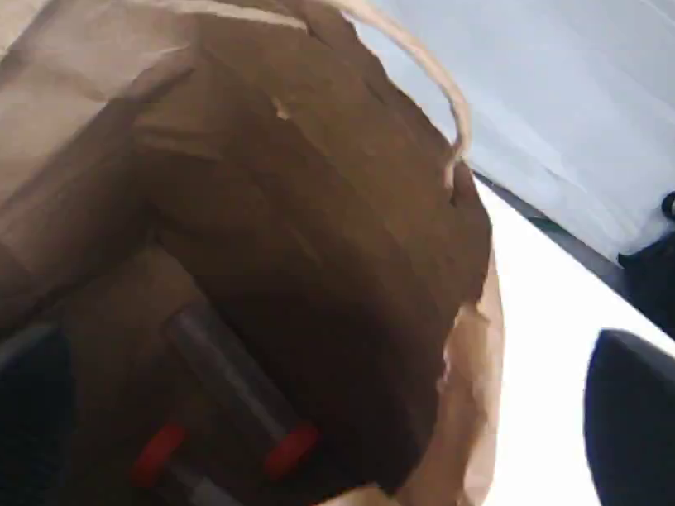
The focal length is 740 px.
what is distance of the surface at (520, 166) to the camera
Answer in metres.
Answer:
Relative to the camera, the surface at (520, 166) sits at a depth of 0.984 m.
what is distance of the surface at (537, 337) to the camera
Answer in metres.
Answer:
Relative to the camera, the surface at (537, 337) sits at a depth of 0.465 m.
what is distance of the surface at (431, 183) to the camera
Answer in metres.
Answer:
Relative to the camera, the surface at (431, 183) sits at a depth of 0.219 m.
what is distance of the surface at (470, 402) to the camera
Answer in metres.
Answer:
Relative to the camera, the surface at (470, 402) sits at a depth of 0.184 m.
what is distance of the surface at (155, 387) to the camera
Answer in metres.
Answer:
Relative to the camera, the surface at (155, 387) sits at a depth of 0.411 m.
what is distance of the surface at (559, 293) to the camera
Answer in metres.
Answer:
Relative to the camera, the surface at (559, 293) sits at a depth of 0.479 m.
